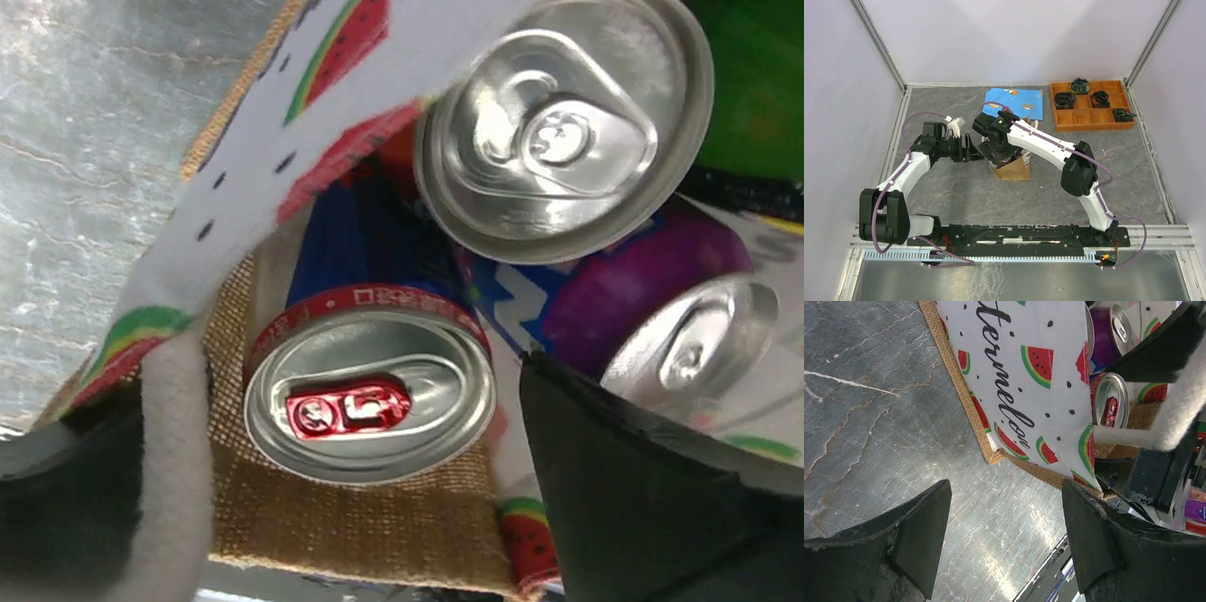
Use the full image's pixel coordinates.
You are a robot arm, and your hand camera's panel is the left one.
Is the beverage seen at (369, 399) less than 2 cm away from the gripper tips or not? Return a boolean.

false

